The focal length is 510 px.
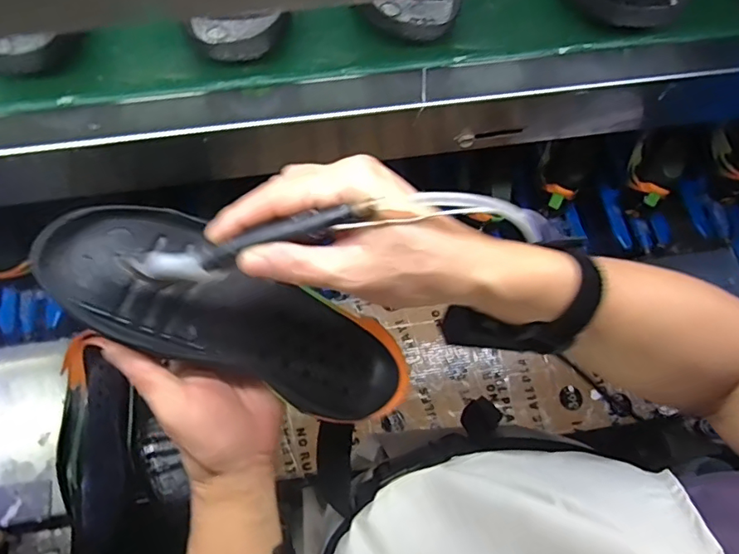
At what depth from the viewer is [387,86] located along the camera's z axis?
47.7 centimetres

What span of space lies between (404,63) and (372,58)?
0.091 feet

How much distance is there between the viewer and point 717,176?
95.2cm

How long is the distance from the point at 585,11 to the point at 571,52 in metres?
0.04

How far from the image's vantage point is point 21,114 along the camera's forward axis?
0.43m

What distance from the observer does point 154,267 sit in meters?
0.30

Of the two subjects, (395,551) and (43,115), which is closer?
(395,551)

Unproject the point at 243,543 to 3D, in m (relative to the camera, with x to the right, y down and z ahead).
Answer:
(-0.087, 0.183, 0.351)

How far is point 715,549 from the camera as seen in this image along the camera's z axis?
0.22 metres

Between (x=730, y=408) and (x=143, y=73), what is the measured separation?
1.689 feet

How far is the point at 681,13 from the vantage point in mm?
461

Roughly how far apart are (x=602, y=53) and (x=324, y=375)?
0.39m

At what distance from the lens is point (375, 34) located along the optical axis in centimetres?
44.7

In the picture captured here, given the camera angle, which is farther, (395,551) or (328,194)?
(395,551)

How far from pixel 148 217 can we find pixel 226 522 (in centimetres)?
21.2

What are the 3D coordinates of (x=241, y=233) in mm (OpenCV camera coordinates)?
(-70, -24, 282)

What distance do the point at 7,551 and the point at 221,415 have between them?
2.036 feet

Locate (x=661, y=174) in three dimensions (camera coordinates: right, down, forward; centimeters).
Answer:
(46.7, -16.4, 82.7)

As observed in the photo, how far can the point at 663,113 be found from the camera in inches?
36.64

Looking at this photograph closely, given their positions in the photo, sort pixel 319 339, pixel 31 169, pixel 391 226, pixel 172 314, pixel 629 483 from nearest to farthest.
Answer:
pixel 391 226
pixel 629 483
pixel 172 314
pixel 319 339
pixel 31 169

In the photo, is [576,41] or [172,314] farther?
[576,41]

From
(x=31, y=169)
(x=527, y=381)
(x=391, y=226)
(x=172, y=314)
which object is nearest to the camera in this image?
(x=391, y=226)

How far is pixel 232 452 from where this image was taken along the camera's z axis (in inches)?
13.80
